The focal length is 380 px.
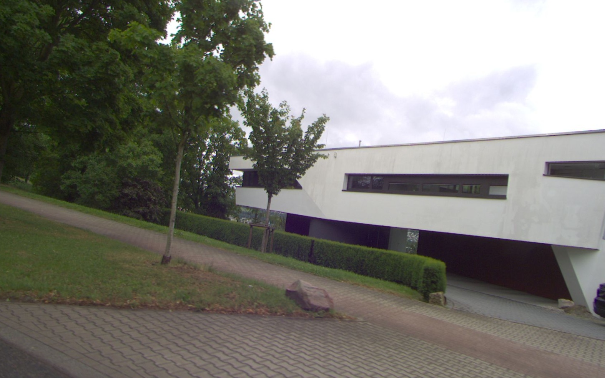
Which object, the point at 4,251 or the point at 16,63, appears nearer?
the point at 4,251

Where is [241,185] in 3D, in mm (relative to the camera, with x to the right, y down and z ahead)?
(-6730, -322, 42139)

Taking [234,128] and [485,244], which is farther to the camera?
[234,128]

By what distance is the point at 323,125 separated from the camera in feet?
48.0

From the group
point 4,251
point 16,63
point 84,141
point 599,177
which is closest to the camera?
point 4,251

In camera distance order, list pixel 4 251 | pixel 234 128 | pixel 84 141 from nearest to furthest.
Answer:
pixel 4 251, pixel 84 141, pixel 234 128

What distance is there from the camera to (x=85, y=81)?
27.6 feet

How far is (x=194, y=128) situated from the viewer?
7.09 metres

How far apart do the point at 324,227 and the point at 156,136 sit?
16487mm

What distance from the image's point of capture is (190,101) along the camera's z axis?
7007mm

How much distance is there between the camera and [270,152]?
13887 mm

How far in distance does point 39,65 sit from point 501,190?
17774 mm

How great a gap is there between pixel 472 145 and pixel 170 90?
1551 cm

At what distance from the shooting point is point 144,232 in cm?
1350

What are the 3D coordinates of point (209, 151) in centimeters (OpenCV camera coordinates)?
(-1050, -410, 4299)

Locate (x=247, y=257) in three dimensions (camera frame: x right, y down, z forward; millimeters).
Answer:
(-1673, 2012, 11510)

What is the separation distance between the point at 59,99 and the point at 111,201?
18.4 metres

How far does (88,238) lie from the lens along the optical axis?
949 centimetres

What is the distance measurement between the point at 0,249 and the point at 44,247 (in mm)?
816

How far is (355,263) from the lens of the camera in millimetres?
15796

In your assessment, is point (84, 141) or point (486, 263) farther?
point (486, 263)

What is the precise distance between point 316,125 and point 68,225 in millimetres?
8975

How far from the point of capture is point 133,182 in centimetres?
2675
